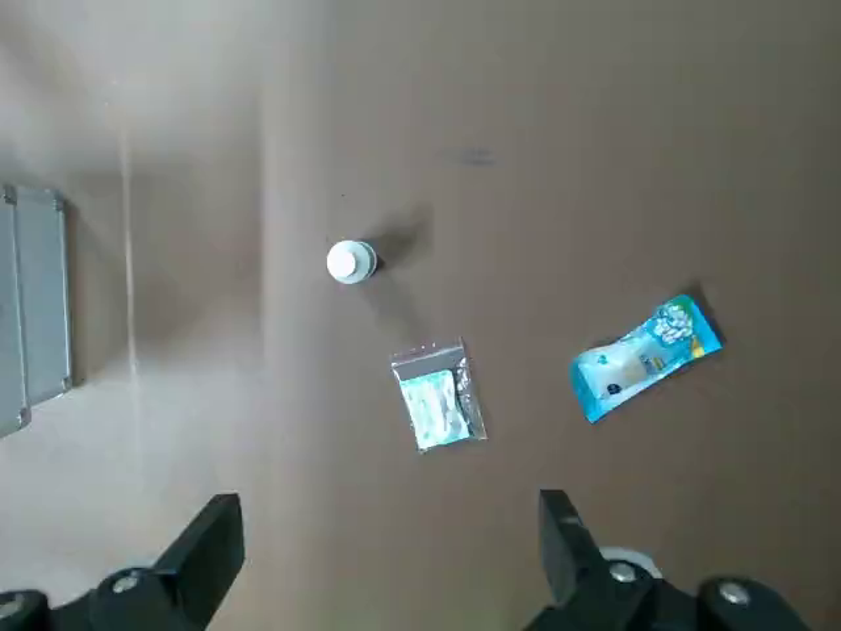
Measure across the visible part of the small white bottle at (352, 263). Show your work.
True size ~ 4.4 cm
Edges: (352, 241), (352, 283)
Apparent size = 283 - 241 = 42 px
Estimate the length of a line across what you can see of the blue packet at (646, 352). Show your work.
True size ~ 17.0 cm
Edges: (576, 394), (705, 318)
Apparent size = sqrt((705 - 576)**2 + (394 - 318)**2) = 150 px
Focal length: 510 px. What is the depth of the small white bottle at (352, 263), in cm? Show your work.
Depth = focal length * true size / apparent size = 510 * 4.4 / 42 = 53.4 cm
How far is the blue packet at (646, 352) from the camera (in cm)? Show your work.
Depth = focal length * true size / apparent size = 510 * 17.0 / 150 = 57.8 cm
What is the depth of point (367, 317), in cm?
61.1
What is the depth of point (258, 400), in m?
0.632
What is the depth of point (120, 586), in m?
0.094
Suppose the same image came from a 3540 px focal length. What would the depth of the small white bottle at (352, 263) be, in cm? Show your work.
Depth = focal length * true size / apparent size = 3540 * 4.4 / 42 = 370.9 cm
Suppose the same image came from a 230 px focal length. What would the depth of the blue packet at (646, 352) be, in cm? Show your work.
Depth = focal length * true size / apparent size = 230 * 17.0 / 150 = 26.1 cm
